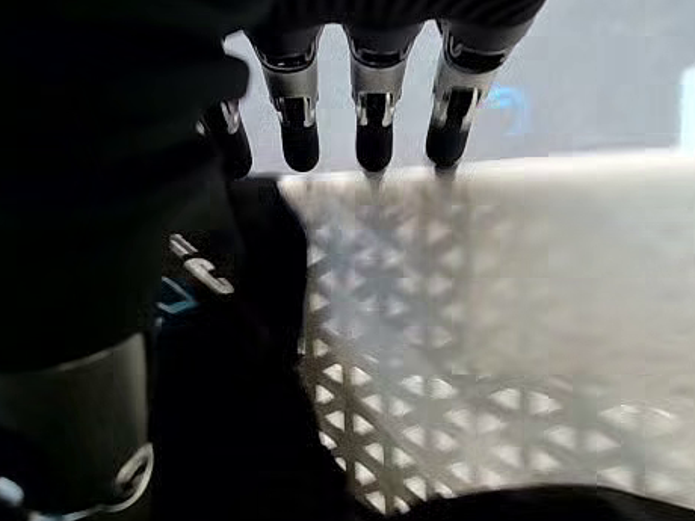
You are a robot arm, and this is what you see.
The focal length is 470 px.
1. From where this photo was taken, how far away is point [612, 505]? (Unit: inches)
I'd say 5.1 in.
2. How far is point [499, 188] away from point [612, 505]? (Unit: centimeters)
Around 11.5 cm, point to point.
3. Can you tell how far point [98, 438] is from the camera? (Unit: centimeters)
8.3 cm, roughly.
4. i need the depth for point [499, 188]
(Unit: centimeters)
That's 19.3 cm.
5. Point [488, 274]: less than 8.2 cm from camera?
no
